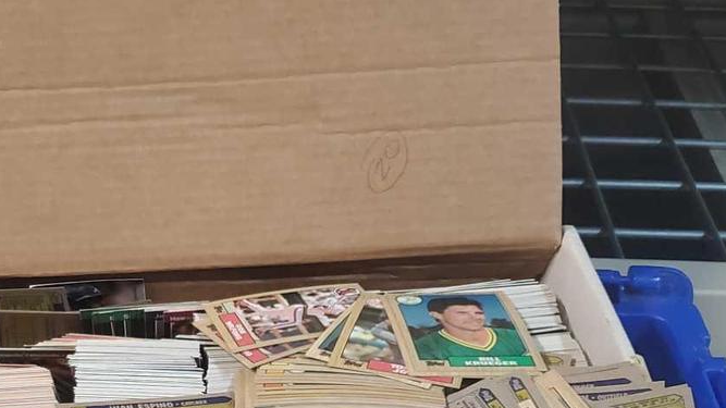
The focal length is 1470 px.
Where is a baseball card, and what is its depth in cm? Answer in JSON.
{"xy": [460, 333], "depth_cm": 67.3}
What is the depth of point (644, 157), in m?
0.861
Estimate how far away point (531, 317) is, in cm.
68.9
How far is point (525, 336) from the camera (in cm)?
66.9
